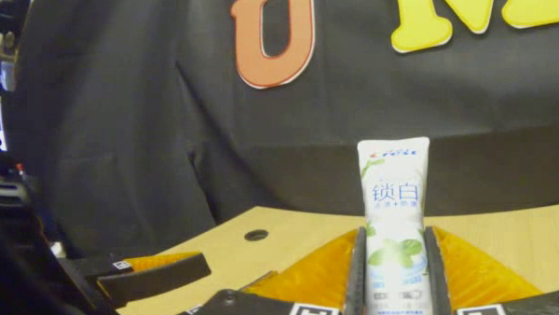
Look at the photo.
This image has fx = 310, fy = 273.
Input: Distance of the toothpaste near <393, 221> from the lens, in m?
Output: roughly 0.122 metres
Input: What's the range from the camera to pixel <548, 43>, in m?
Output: roughly 0.271 metres
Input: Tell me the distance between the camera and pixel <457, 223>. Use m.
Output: roughly 0.445 metres
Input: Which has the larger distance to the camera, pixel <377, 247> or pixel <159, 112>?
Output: pixel <159, 112>
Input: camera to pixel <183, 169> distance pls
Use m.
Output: roughly 1.050 metres
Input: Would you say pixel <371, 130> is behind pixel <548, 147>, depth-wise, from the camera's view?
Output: yep
